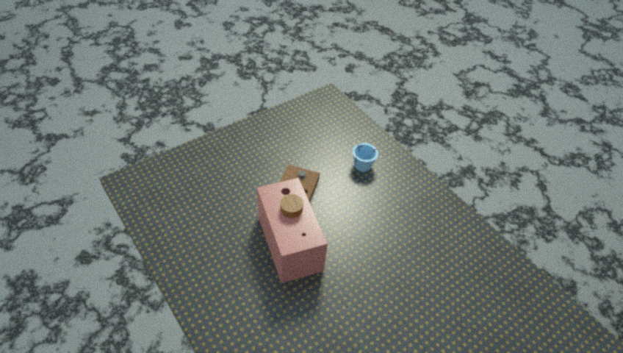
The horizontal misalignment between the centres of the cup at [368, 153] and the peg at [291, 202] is 21.3cm.
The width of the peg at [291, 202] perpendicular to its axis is 3.5cm.
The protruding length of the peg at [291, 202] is 1.5cm.
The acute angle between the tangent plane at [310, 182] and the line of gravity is 89°.
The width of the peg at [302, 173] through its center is 1.3cm.
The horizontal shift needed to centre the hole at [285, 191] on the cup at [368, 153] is 19.4cm.
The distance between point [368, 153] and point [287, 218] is 25.3cm.
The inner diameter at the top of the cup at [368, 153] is 3.9cm.
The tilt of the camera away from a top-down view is 41°.
